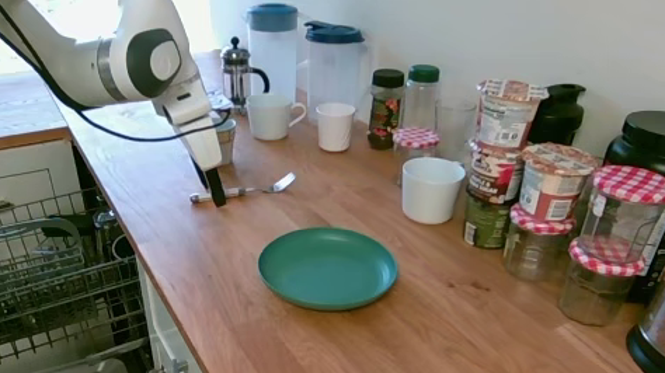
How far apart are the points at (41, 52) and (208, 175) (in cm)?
29.6
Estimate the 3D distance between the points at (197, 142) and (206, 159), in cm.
3.0
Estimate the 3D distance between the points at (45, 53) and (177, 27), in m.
0.186
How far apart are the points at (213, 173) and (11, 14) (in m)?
0.358
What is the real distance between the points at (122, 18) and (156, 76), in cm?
9.3
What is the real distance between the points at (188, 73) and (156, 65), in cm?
9.8
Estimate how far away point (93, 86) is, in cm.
73.6
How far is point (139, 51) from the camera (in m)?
0.706
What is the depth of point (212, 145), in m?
0.822
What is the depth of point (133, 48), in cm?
70.3
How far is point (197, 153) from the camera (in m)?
0.819
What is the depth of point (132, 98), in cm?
74.3
